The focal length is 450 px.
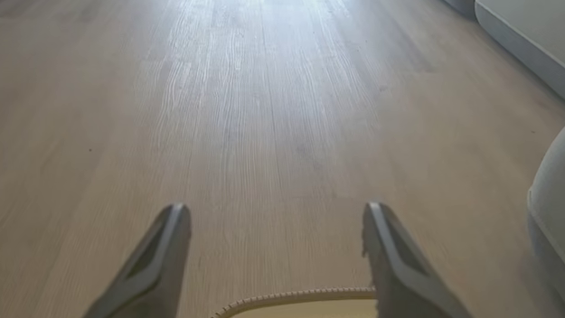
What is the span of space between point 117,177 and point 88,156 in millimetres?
98

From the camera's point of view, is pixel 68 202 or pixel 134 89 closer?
pixel 68 202

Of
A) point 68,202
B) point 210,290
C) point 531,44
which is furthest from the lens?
point 531,44

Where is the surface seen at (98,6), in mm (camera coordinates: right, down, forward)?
(-669, -551, 1620)

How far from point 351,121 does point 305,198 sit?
318 mm

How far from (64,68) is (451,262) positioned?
1.08m

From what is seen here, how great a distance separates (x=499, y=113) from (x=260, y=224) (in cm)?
78.0

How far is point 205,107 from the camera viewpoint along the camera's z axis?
109.7cm

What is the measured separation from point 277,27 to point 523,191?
3.241 ft

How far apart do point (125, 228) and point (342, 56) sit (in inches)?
35.72

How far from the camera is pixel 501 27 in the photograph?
4.855 ft

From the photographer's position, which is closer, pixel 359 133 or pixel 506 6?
pixel 359 133

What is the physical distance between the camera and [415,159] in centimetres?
97.9

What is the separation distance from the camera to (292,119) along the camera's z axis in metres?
1.08

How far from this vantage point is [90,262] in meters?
0.70

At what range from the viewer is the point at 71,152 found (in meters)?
0.92

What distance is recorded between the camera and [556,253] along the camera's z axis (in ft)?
2.07

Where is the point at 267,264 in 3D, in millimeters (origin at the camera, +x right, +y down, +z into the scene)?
(-26, 169, 711)

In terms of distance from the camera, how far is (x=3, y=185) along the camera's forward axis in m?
0.83

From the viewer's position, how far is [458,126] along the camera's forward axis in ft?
3.66

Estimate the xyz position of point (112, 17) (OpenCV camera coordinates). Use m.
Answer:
(-0.586, -0.486, 1.540)

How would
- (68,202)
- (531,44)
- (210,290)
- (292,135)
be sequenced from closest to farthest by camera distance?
1. (210,290)
2. (68,202)
3. (292,135)
4. (531,44)

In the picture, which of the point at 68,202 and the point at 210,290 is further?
the point at 68,202
